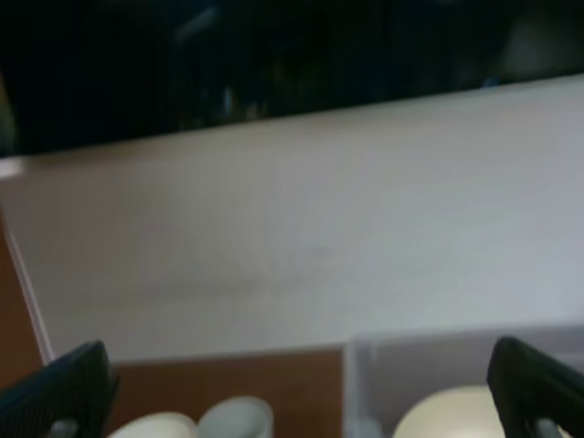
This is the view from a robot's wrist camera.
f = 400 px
Query: In this picture, how far from the camera is the surface at (458, 382) in mm? A rough figure will do. Use a full sentence.
Result: Measured from the camera, the surface at (458, 382) is 406 mm away.
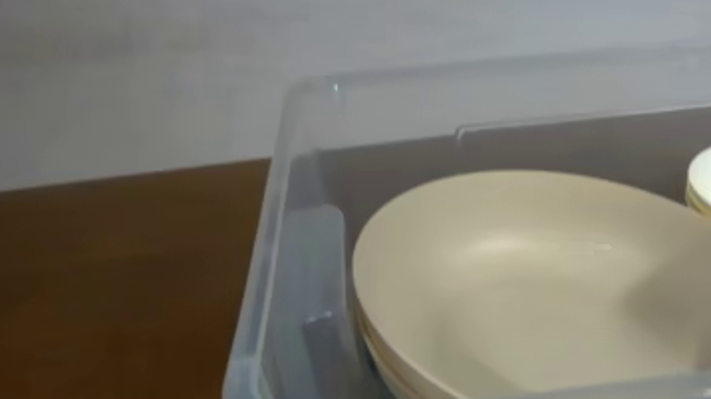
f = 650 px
Query: In this picture, how far from the camera is the surface at (352, 42) in mm? A rough figure will do. Use a full sentence.
Result: Measured from the camera, the surface at (352, 42) is 588 mm away.
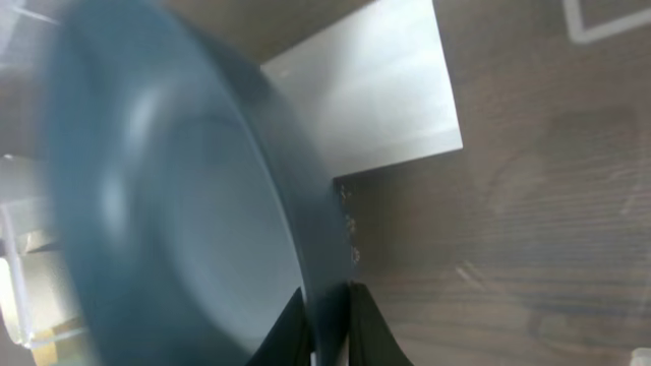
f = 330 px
Query: In this picture, how far from the camera is the surface at (548, 16) in mm? A rough figure will do. Use a full sentence.
Result: Measured from the camera, the surface at (548, 16) is 112 mm away.
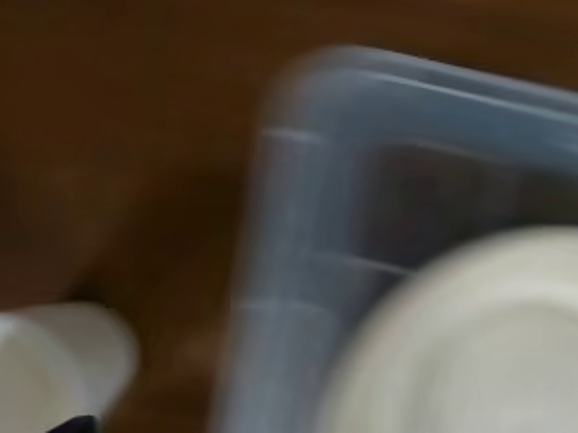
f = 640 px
Query: In this picture, how far from the camera is the surface at (428, 172) in mm? A rough figure will do. Use a full sentence.
Result: Measured from the camera, the surface at (428, 172) is 326 mm away.
